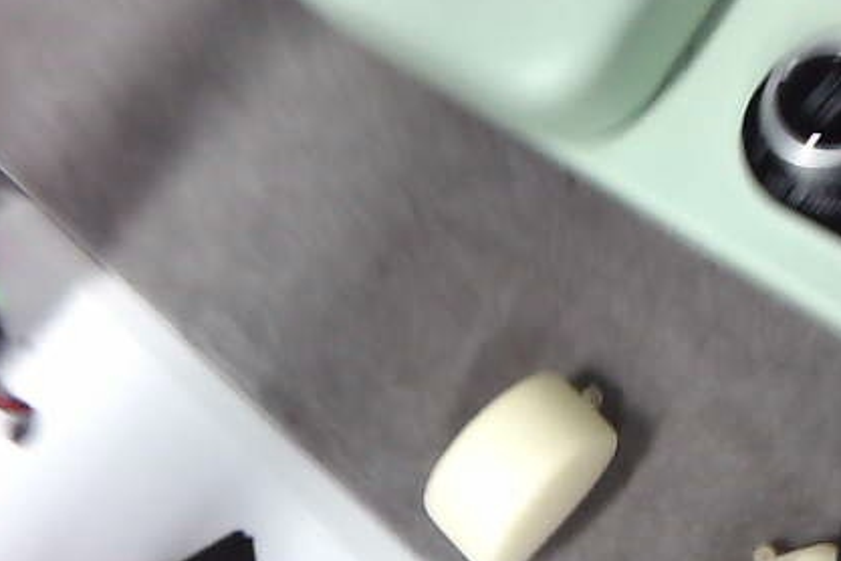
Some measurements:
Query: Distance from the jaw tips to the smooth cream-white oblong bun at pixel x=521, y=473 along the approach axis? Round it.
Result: approximately 14 cm
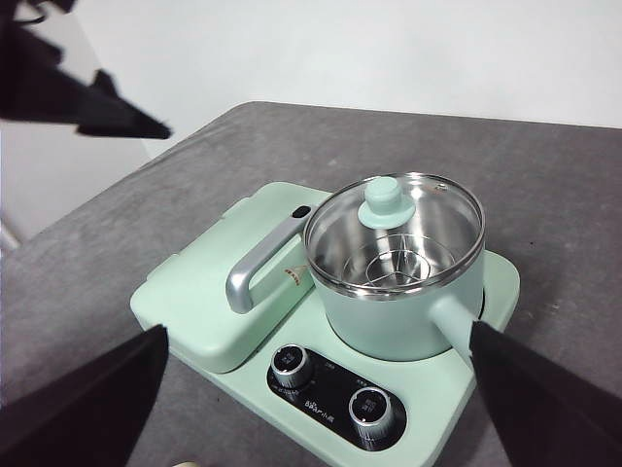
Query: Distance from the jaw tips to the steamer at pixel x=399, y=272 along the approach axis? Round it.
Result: approximately 25 cm
